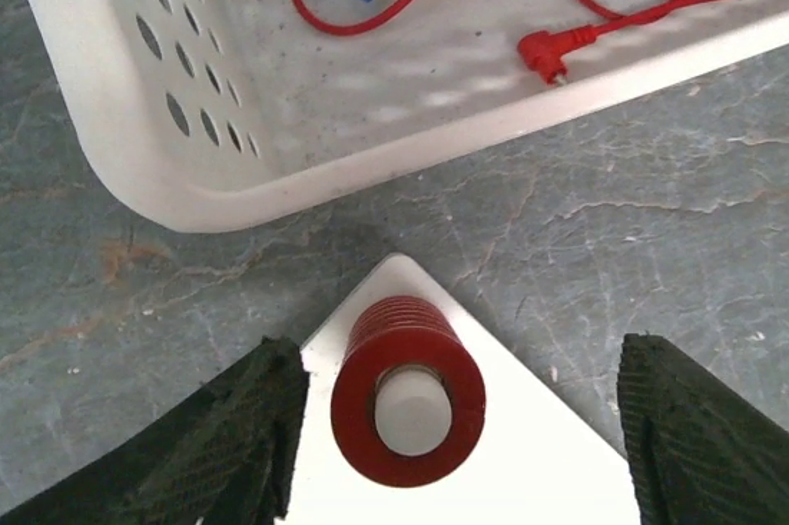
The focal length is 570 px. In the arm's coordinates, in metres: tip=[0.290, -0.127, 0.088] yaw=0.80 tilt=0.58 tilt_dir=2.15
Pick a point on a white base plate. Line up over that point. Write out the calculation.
White base plate: at (540, 472)
Spot straight below the gripper: (469, 395)
Error right in the image ≈ 0.027 m
Error up in the image ≈ -0.034 m
Image right, in the arm's axes = (cos(yaw), sin(yaw)) = (cos(0.80), sin(0.80)) = (0.697, 0.717)
Image up, in the arm's axes = (-sin(yaw), cos(yaw)) = (-0.717, 0.697)
Move = error right × image right + error up × image up = 0.027 × (0.697, 0.717) + (-0.034) × (-0.717, 0.697) = (0.043, -0.004) m
Target = tip + move = (0.290, -0.127) + (0.043, -0.004) = (0.333, -0.131) m
Length of the move = √(0.043² + (-0.004)²) = 0.043 m
Lined up already (within 0.02 m)? 0.043 ≥ 0.02, so no
